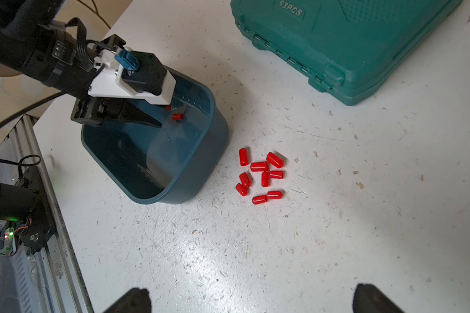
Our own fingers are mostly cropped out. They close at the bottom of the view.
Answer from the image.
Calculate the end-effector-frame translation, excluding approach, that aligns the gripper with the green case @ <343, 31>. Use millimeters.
Just 103 millimeters to the right and 112 millimeters up.
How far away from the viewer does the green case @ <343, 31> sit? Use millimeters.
Its depth is about 240 millimeters.
